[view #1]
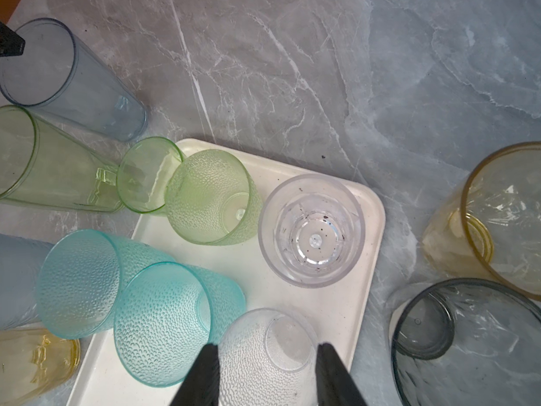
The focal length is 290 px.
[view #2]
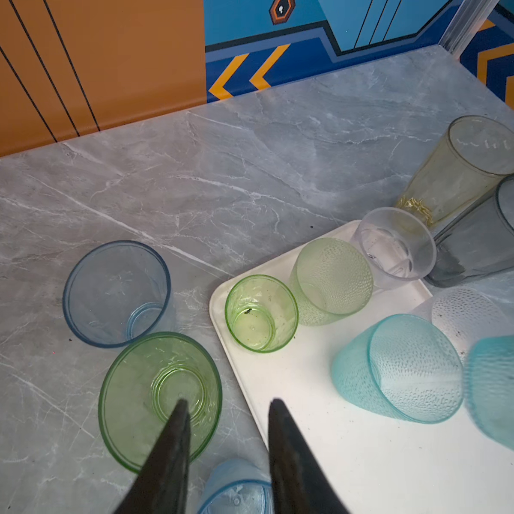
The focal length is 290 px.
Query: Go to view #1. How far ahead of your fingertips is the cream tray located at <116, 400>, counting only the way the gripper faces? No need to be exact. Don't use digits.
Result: Thirteen centimetres.
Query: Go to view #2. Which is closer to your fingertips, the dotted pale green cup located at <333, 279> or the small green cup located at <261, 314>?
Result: The dotted pale green cup.
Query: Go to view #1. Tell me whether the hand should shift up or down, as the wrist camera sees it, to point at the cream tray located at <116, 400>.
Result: Down.
